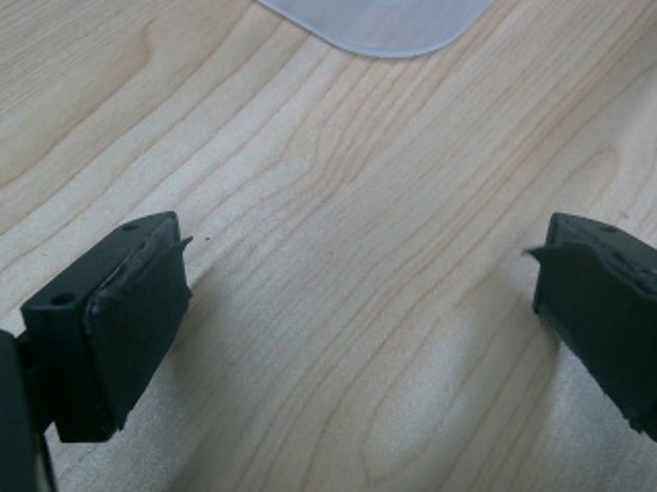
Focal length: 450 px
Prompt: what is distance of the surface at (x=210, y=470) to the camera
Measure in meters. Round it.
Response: Roughly 0.09 m.

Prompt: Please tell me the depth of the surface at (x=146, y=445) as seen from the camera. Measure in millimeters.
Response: Roughly 89 mm.

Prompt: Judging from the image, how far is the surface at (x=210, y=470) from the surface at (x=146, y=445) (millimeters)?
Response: Roughly 14 mm.

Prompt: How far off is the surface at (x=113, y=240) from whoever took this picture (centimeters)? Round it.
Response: Roughly 8 cm.

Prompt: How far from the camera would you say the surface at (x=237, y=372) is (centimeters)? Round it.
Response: Roughly 10 cm.

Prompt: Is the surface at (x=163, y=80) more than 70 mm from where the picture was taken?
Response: Yes.

